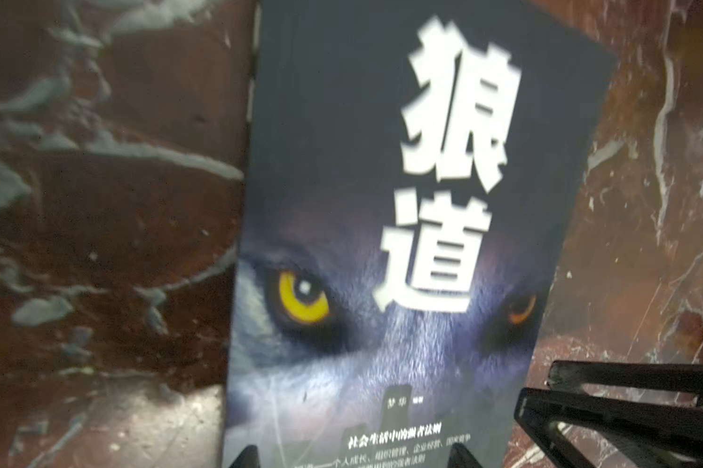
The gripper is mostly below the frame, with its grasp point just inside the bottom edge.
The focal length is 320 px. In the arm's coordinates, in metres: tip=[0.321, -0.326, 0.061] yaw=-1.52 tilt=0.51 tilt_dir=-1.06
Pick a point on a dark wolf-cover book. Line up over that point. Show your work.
Dark wolf-cover book: pixel (427, 106)
Going straight down, the gripper lands at: (319, 403)
Offset right in the picture ≈ 0.042 m
Offset up in the picture ≈ 0.099 m
Picture right, in the arm's axes = (cos(yaw), sin(yaw)) = (cos(-1.52), sin(-1.52)) = (0.051, -0.999)
Picture up, in the arm's axes = (-sin(yaw), cos(yaw)) = (0.999, 0.051)
Move = offset right × picture right + offset up × picture up = 0.042 × (0.051, -0.999) + 0.099 × (0.999, 0.051) = (0.101, -0.037) m
New position = tip + move = (0.321, -0.326) + (0.101, -0.037) = (0.422, -0.363) m
Distance to move = √(0.101² + (-0.037)²) = 0.108 m
Lined up before the move (within 0.02 m)? 0.108 ≥ 0.02, so no
